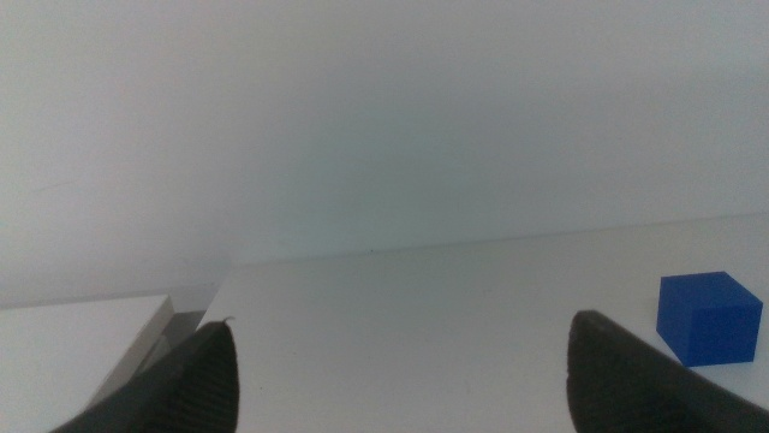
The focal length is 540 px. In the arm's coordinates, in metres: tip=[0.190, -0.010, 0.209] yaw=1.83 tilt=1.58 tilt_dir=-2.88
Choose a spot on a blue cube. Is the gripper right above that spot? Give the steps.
Blue cube: pixel (709, 313)
Spot straight below the gripper: below the picture
Offset right in the picture ≈ 0.214 m
Offset up in the picture ≈ 0.234 m
Picture right, in the arm's axes = (cos(yaw), sin(yaw)) = (cos(1.83), sin(1.83)) = (-0.256, 0.967)
Picture up, in the arm's axes = (-sin(yaw), cos(yaw)) = (-0.967, -0.256)
Move = offset right × picture right + offset up × picture up = 0.214 × (-0.256, 0.967) + 0.234 × (-0.967, -0.256) = (-0.281, 0.147) m
New position = tip + move = (0.190, -0.010) + (-0.281, 0.147) = (-0.091, 0.137) m
Length of the move = √((-0.281)² + 0.147²) = 0.317 m
Lined up (within 0.02 m)? 0.317 ≥ 0.02, so no
